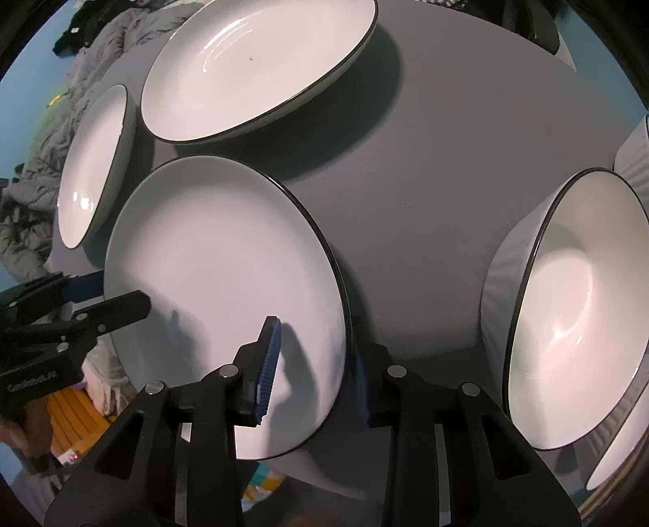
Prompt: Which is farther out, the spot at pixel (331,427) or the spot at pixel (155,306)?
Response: The spot at pixel (155,306).

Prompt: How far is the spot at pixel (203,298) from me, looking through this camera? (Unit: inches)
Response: 6.0 inches.

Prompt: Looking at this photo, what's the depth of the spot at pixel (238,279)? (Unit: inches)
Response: 5.6 inches.

